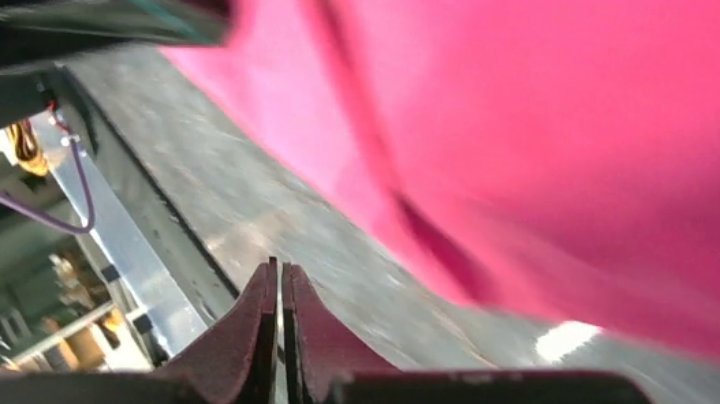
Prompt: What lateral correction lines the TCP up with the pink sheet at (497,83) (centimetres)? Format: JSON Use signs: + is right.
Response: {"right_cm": 4.2}

